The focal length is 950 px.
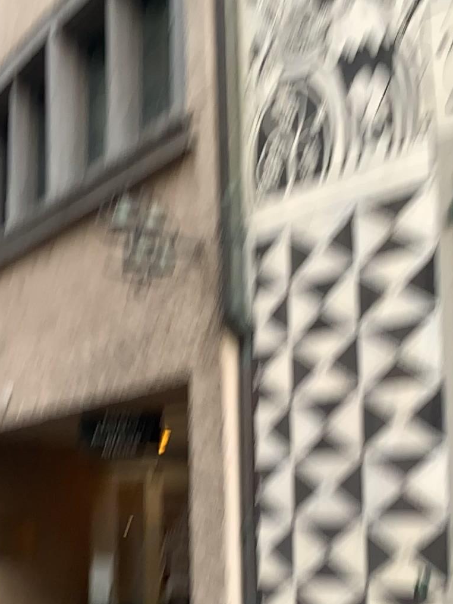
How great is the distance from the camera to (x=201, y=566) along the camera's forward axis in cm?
452

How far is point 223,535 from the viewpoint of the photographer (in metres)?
4.39

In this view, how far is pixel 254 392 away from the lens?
437cm

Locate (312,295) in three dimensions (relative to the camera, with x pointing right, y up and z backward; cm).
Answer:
(38, 3, -420)

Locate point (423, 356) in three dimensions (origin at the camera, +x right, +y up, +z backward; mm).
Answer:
(771, -216, -3717)

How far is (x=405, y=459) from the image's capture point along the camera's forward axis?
12.2 feet

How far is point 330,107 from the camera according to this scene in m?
4.29

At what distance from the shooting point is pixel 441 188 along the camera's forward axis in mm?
3792

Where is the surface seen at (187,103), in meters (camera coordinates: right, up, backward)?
(-0.20, 1.02, -5.01)

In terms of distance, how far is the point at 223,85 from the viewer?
4.86m

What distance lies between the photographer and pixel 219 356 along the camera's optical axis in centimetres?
456

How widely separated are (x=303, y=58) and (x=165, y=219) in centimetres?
110

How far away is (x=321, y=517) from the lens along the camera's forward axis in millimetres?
3973
